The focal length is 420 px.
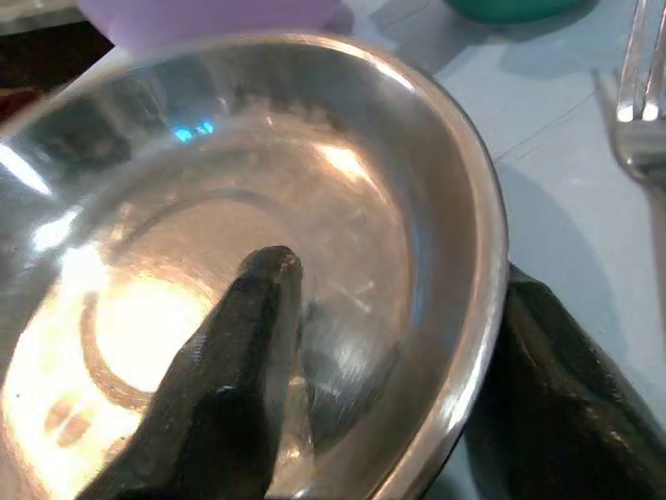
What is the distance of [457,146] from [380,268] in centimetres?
3.8

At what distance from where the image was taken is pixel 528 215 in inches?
4.34

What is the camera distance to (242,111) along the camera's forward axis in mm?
165

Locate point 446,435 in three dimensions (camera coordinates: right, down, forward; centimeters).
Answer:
(1.7, 2.8, 6.1)

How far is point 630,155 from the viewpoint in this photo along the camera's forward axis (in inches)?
4.44

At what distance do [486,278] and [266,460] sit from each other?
0.048 meters

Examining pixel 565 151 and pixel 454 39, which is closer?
pixel 565 151

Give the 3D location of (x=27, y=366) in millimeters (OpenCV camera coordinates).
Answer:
(-100, 40, 137)

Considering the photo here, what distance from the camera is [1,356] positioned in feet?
0.461

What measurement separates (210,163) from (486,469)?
0.138m

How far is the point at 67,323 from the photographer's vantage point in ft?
0.471

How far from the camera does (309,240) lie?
13.2 cm

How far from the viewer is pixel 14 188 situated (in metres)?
0.163

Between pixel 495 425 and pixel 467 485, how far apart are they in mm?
17

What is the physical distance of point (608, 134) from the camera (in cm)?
12.0

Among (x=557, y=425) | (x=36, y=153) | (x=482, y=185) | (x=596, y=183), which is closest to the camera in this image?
(x=557, y=425)

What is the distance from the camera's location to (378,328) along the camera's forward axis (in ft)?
0.349

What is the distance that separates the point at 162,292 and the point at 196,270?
1.3 cm

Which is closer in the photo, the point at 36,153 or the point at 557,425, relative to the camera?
the point at 557,425

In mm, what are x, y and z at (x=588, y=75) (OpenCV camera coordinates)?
(85, -56, 139)

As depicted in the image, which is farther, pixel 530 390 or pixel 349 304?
pixel 349 304

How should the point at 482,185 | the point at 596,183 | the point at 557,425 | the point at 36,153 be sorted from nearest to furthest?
the point at 557,425, the point at 482,185, the point at 596,183, the point at 36,153

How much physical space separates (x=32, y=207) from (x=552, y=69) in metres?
0.202
